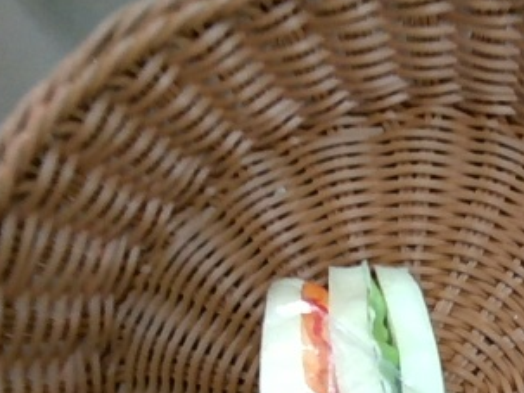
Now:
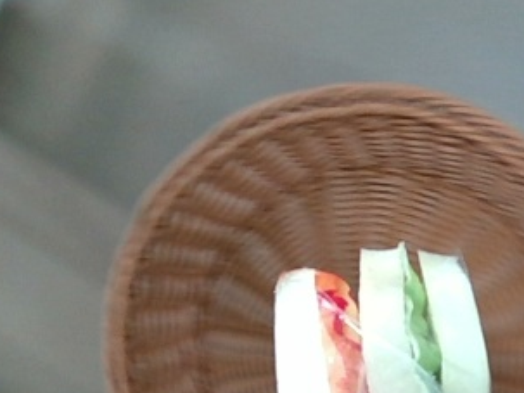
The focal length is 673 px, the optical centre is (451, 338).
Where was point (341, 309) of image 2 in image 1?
moved
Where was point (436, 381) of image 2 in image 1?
moved
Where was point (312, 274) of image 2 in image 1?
moved
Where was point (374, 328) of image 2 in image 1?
moved
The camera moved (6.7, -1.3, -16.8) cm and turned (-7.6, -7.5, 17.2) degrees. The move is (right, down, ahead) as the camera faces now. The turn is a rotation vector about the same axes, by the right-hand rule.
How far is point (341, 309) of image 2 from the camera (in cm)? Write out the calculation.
Same point in image 1: it moved, so can't triangulate
Estimated depth ≈ 15.1 cm
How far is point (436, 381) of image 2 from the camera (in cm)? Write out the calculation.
Same point in image 1: it moved, so can't triangulate
Estimated depth ≈ 14.1 cm
